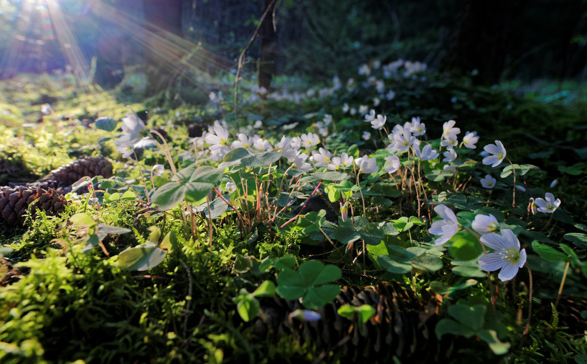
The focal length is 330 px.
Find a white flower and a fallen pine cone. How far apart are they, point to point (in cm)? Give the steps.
White flower: pixel (503, 254), depth ≈ 17.0 cm
Fallen pine cone: pixel (375, 336), depth ≈ 15.8 cm
Gap across the image ≈ 7.8 cm
Depth gap = 17.0 - 15.8 = 1.2 cm
Total distance = sqrt(gap across the image^2 + depth gap^2) = sqrt(7.8^2 + 1.2^2) = 7.9 cm
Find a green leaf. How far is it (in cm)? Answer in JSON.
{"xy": [141, 257], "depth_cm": 17.7}
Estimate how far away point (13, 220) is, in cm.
24.9
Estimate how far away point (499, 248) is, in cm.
16.8
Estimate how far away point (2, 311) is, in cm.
14.8
